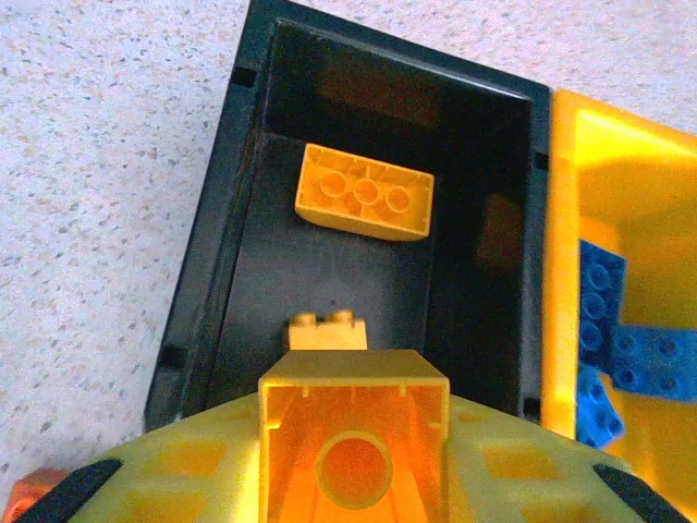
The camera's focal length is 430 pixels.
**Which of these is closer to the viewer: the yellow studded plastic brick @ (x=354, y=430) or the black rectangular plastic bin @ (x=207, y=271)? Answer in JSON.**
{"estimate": "yellow studded plastic brick"}

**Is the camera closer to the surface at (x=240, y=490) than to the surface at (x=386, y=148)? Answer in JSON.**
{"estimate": true}

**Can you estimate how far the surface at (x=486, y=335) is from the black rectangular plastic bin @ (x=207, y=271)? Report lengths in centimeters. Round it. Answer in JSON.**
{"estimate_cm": 11}

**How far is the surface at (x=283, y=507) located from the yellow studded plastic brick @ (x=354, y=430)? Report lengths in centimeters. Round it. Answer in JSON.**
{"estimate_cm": 2}

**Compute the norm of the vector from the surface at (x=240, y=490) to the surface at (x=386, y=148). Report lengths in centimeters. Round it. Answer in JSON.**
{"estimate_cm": 18}

